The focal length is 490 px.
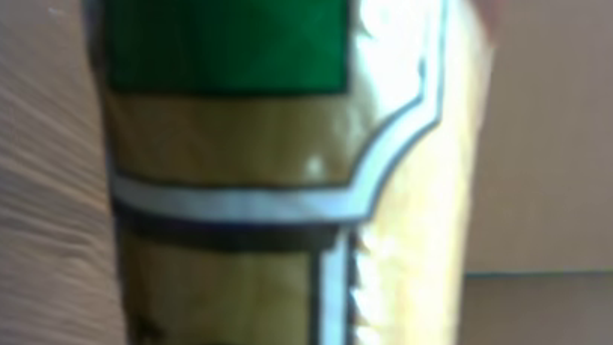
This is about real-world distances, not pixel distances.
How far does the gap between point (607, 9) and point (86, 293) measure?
0.30 metres

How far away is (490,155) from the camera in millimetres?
411

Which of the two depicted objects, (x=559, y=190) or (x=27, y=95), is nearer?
(x=27, y=95)

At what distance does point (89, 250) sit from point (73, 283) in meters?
0.01

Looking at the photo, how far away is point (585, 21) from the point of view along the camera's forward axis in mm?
279

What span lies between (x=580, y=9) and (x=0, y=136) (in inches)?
11.38

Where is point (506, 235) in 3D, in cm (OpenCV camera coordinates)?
(22.3, 7.0, 55.3)

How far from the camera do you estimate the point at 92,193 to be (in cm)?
17.8

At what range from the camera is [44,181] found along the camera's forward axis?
0.16 m

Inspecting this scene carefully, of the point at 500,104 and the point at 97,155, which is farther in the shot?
the point at 500,104

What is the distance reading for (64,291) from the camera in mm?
162

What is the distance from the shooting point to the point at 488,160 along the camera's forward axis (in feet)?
1.36

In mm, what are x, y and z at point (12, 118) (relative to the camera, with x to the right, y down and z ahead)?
(-93, -17, 150)

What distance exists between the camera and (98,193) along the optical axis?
0.593ft

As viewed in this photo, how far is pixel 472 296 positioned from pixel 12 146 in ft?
2.18

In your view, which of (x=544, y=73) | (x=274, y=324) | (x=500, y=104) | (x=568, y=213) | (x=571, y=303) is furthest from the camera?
(x=571, y=303)

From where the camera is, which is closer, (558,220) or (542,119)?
(542,119)

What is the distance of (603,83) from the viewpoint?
32.4 cm

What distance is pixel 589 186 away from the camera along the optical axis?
0.44 meters

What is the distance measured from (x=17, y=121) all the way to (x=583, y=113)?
354mm

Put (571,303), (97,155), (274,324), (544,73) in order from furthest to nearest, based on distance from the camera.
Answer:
(571,303), (544,73), (97,155), (274,324)

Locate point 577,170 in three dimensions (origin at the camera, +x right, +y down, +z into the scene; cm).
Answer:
(23.0, -0.2, 42.0)

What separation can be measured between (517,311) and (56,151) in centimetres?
66.1
